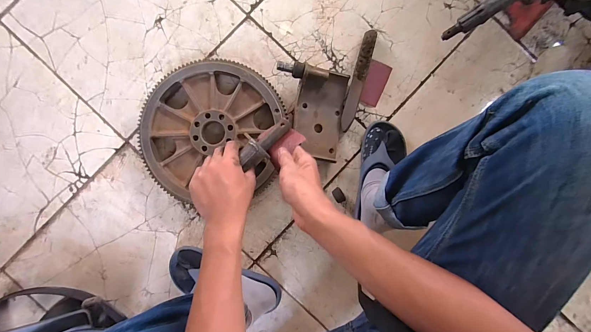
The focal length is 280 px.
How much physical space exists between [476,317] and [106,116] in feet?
2.53

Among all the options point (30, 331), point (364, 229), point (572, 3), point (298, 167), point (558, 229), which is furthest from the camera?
point (30, 331)

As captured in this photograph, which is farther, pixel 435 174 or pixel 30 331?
pixel 30 331

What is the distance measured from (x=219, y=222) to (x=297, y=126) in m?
0.33

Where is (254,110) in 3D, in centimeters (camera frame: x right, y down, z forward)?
(-8.9, -12.2, 62.7)

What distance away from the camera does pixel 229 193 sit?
385 millimetres

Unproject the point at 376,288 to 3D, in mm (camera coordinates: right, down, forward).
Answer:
(91, 137, 310)

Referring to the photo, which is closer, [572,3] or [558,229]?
[558,229]

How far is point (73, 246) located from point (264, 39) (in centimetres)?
65.1

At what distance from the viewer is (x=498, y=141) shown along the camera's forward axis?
269 mm

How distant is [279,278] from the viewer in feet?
2.15

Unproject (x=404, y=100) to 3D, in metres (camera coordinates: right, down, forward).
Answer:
(0.256, -0.153, 0.662)

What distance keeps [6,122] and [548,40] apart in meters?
1.27

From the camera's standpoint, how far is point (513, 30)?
0.65 m

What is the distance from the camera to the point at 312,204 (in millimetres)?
339

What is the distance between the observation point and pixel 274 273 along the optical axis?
2.158 ft

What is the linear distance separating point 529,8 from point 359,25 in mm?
363

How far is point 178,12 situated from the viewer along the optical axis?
0.67 meters

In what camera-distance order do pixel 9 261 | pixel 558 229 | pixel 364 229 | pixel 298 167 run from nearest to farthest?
pixel 558 229 → pixel 364 229 → pixel 298 167 → pixel 9 261

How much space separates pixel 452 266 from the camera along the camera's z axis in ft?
1.04

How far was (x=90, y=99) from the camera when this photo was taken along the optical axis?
0.67 m

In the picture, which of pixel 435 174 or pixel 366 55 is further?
pixel 366 55

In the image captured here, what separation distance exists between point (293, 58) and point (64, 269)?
71.9 centimetres
